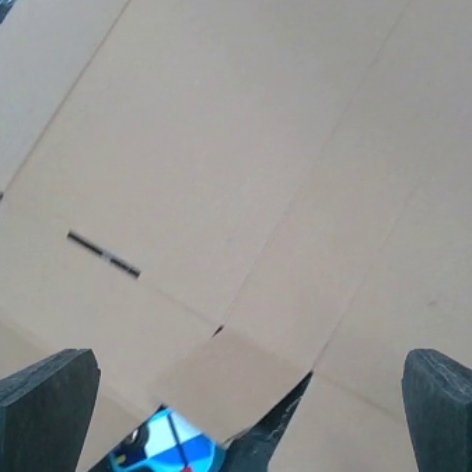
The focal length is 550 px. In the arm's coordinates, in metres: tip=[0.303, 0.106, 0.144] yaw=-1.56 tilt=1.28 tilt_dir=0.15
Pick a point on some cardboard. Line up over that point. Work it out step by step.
Cardboard: at (285, 167)
Where the gripper would land: (363, 423)
Gap right in the image: about -0.035 m
Gap up in the image: about 0.149 m
Image right, in the arm's axes = (cos(yaw), sin(yaw)) = (cos(-1.56), sin(-1.56)) = (0.011, -1.000)
Image up, in the arm's axes = (-sin(yaw), cos(yaw)) = (1.000, 0.011)
Move = gap right * image right + gap up * image up = -0.035 * (0.011, -1.000) + 0.149 * (1.000, 0.011) = (0.149, 0.037) m
Goal = tip + move = (0.303, 0.106) + (0.149, 0.037) = (0.452, 0.143) m
Distance to move = sqrt(0.149^2 + 0.037^2) = 0.154 m
Already lined up (within 0.02 m)? 0.154 >= 0.02, so no
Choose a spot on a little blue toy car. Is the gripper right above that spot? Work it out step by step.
Little blue toy car: at (167, 446)
Where the gripper would land: (363, 423)
Gap right in the image: about -0.105 m
Gap up in the image: about -0.006 m
Image right, in the arm's axes = (cos(yaw), sin(yaw)) = (cos(-1.56), sin(-1.56)) = (0.011, -1.000)
Image up, in the arm's axes = (-sin(yaw), cos(yaw)) = (1.000, 0.011)
Move = gap right * image right + gap up * image up = -0.105 * (0.011, -1.000) + (-0.006) * (1.000, 0.011) = (-0.007, 0.105) m
Goal = tip + move = (0.303, 0.106) + (-0.007, 0.105) = (0.296, 0.211) m
Distance to move = sqrt((-0.007)^2 + 0.105^2) = 0.105 m
Lined up (within 0.02 m)? 0.105 >= 0.02, so no
